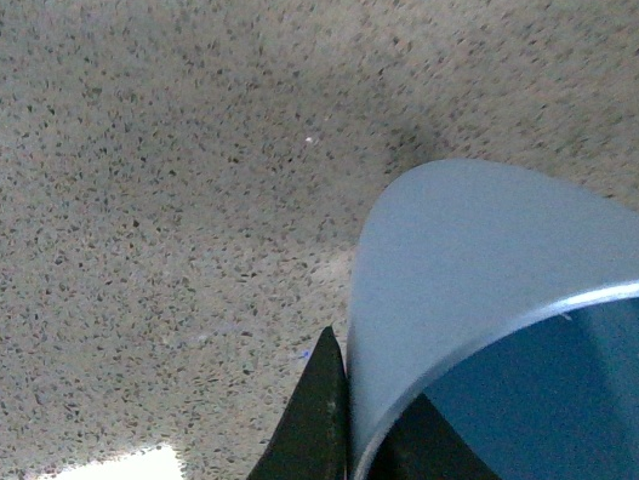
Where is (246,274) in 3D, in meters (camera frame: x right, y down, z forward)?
(-0.030, 0.014, 0.201)

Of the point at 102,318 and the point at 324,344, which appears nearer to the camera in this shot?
the point at 324,344

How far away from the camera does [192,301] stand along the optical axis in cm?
20.0

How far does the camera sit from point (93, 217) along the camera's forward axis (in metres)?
0.193

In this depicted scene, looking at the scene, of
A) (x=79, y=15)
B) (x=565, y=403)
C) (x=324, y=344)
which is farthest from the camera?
(x=79, y=15)

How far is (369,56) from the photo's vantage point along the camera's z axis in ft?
0.646

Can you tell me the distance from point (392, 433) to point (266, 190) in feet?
0.464

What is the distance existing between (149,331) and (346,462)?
14.9cm

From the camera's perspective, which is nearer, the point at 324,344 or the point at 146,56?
the point at 324,344

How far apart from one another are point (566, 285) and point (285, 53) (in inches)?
6.32

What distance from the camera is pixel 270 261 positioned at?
20.1cm

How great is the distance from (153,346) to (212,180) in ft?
0.243

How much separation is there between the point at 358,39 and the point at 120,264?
0.133m

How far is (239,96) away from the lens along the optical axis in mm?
194

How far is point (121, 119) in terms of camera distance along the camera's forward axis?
191mm

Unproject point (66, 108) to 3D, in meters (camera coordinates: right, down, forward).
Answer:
(-0.101, -0.053, 0.189)

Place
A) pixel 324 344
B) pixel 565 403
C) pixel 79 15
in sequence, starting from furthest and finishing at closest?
pixel 79 15 > pixel 565 403 > pixel 324 344

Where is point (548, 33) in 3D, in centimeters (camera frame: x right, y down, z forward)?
(9.3, -8.4, 20.1)

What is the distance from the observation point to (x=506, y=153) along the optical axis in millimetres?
204

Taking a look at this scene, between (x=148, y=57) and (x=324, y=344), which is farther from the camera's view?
(x=148, y=57)

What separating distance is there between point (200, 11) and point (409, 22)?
84 millimetres

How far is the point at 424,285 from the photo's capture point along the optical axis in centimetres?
8.0

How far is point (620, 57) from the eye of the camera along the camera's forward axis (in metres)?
0.204
